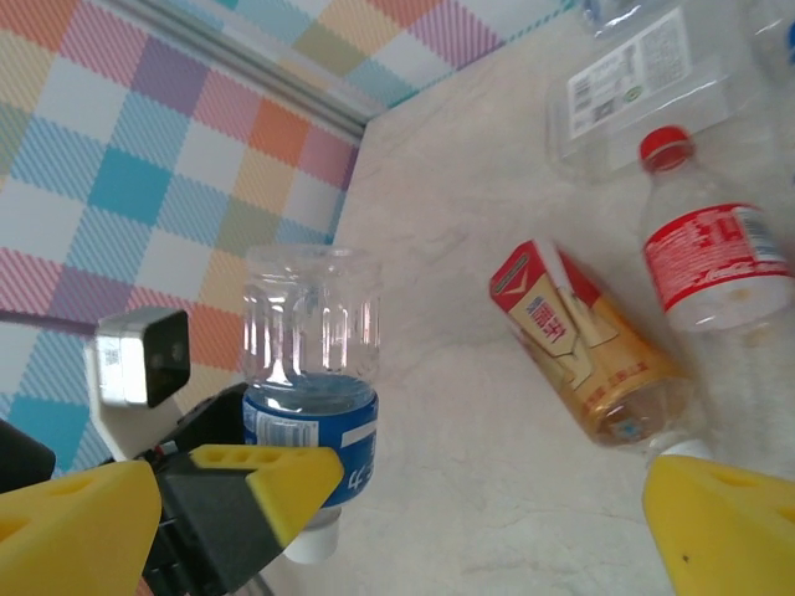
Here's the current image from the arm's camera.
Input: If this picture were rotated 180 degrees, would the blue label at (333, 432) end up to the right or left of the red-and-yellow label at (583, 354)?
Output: right
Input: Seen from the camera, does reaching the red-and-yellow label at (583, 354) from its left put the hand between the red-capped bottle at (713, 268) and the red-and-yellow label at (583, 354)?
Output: no
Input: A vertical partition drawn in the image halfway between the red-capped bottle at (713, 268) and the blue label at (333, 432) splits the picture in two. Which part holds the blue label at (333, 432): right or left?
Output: left
